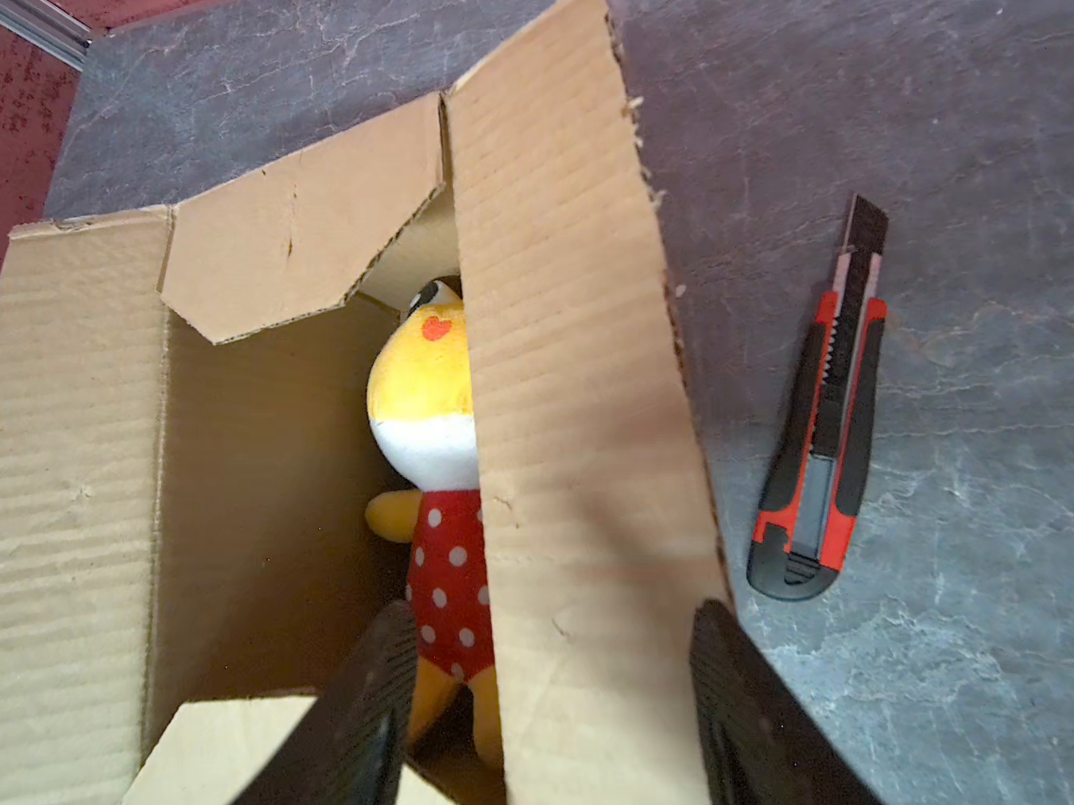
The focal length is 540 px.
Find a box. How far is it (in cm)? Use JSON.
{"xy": [180, 568], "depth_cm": 18.6}
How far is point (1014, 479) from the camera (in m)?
0.24
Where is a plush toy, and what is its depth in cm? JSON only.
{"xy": [420, 376], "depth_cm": 22.3}
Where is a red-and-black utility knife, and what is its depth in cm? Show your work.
Pixel: (817, 478)
Endpoints: (783, 598), (884, 241)
Size in pixels = sqrt((884 - 783)^2 + (598 - 241)^2) = 371 px
Actual size ≈ 16.9 cm
Depth = focal length * actual size / size in pixels = 540 * 16.9 / 371 = 24.6 cm
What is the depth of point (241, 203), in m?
0.20
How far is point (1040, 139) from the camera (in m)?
0.26
